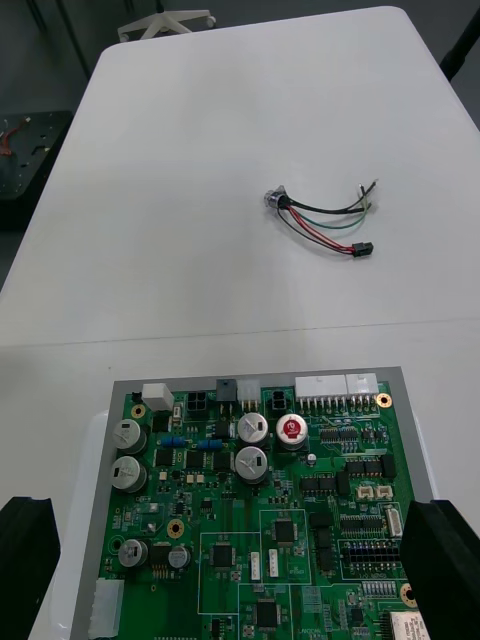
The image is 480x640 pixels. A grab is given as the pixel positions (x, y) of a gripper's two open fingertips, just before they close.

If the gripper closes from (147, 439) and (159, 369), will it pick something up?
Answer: Yes

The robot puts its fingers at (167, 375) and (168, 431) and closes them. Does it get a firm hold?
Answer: Yes

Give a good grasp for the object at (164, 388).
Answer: [[143, 434], [175, 372]]

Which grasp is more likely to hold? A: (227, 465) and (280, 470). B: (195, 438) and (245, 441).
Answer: A

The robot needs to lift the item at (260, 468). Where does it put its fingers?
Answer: [[250, 504], [253, 403]]

